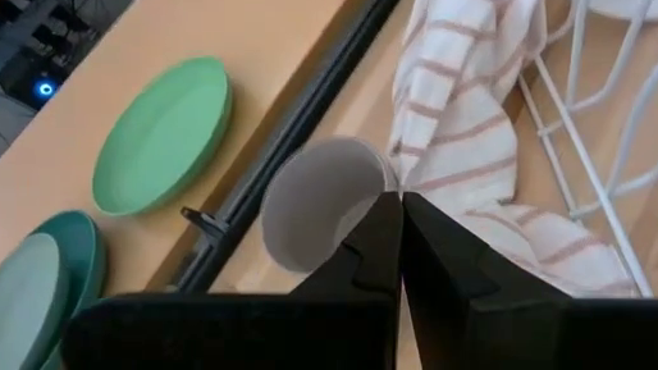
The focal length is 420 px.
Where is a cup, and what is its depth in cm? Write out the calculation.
Position in the image: (330, 179)
Edge pixels: (267, 251), (369, 144)
Apparent size = sqrt((369 - 267)**2 + (251 - 144)**2) = 148 px
Physical size ~ 10.3 cm
Depth = focal length * physical size / apparent size = 420 * 10.3 / 148 = 29.2 cm
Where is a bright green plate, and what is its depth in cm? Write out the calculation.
Position in the image: (165, 135)
Edge pixels: (103, 212), (223, 68)
Apparent size = sqrt((223 - 103)**2 + (212 - 68)**2) = 187 px
Physical size ~ 24.3 cm
Depth = focal length * physical size / apparent size = 420 * 24.3 / 187 = 54.6 cm
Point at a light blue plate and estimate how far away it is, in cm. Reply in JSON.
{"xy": [12, 323], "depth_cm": 48.6}
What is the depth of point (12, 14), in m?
2.35
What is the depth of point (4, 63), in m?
2.23
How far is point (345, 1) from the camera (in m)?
0.57
